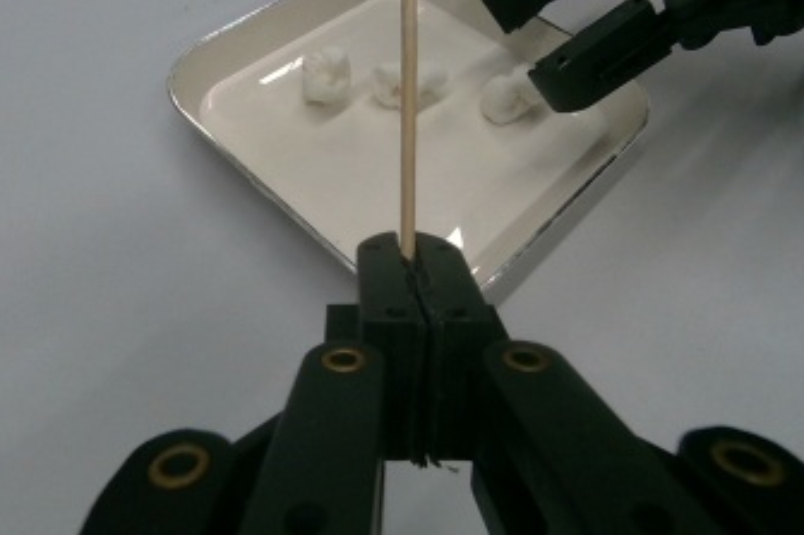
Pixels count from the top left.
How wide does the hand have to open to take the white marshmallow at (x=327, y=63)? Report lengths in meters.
about 0.02 m

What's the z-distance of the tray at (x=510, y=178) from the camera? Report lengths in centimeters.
about 20 cm

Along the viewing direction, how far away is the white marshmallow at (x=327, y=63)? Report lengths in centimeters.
about 20 cm

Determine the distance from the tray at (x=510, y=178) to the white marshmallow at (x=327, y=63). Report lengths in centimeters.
about 8 cm

